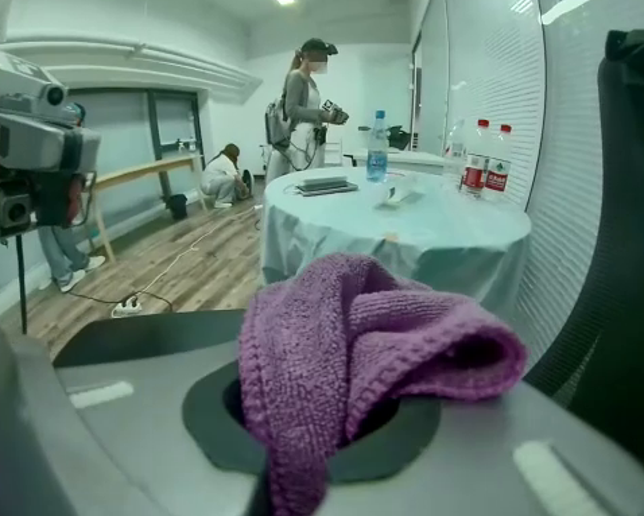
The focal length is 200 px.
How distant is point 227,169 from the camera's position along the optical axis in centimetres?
244.0

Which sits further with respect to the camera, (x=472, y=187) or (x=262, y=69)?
(x=262, y=69)

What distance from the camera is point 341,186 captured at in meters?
0.539

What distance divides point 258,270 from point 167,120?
2926mm

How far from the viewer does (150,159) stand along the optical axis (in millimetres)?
2099

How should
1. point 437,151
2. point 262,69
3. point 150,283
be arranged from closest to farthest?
point 150,283
point 437,151
point 262,69

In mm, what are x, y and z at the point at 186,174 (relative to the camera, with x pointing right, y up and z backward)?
(-2065, 1211, -2564)

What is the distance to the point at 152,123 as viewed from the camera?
1945mm

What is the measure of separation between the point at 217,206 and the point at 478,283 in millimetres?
2876

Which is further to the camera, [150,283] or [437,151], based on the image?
[437,151]

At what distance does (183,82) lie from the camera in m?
1.941

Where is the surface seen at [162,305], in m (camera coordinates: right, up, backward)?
(-0.992, -0.323, -1.083)

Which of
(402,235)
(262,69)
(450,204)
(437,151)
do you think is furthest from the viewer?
(262,69)

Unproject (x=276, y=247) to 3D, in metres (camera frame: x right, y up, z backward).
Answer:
(-0.111, 0.025, -0.490)

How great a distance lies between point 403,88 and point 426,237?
139.97 inches

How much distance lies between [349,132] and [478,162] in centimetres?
315.4

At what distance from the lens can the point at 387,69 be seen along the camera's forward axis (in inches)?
91.19

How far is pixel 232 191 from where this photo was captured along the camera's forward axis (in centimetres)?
255.8

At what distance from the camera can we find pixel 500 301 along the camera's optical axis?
13.45 inches

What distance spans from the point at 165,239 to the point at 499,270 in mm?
2429

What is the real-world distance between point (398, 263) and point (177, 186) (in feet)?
10.762

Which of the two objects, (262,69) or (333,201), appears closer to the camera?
(333,201)

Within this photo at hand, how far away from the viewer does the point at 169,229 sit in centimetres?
195.5
